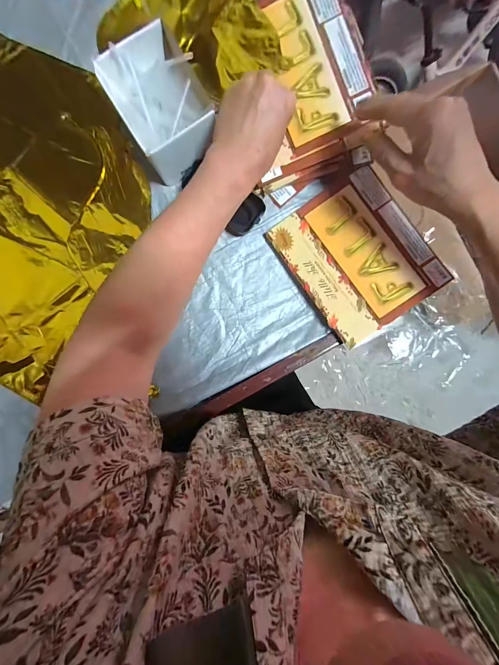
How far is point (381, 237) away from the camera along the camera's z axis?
1.217 ft

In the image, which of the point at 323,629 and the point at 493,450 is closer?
the point at 323,629

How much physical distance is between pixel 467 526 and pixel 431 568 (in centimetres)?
6.1

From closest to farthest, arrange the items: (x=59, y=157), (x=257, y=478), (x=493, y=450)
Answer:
(x=257, y=478) → (x=493, y=450) → (x=59, y=157)

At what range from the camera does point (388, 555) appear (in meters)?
0.177

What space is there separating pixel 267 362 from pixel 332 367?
0.800 metres

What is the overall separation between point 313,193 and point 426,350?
0.959 metres

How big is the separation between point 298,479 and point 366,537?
77 millimetres

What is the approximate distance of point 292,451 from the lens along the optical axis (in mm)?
300

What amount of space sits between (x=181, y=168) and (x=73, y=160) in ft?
0.535

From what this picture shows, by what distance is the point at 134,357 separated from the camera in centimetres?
24.3

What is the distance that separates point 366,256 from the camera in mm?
370

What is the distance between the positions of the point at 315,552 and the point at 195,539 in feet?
0.286

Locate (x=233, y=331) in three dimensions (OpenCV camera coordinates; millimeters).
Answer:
(-23, -1, 393)

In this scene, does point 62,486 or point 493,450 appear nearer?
point 62,486

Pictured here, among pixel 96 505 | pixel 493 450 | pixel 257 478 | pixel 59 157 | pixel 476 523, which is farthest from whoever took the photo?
pixel 59 157

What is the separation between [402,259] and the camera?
0.368 m

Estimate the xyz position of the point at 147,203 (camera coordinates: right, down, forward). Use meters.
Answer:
(-0.142, -0.180, 0.388)

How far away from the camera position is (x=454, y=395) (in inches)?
43.21

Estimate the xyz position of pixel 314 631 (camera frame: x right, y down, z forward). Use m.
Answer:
(0.038, 0.172, 0.161)

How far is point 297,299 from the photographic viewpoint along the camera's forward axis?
0.390m

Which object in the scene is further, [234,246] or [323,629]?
[234,246]

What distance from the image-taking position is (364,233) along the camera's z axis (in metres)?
0.371
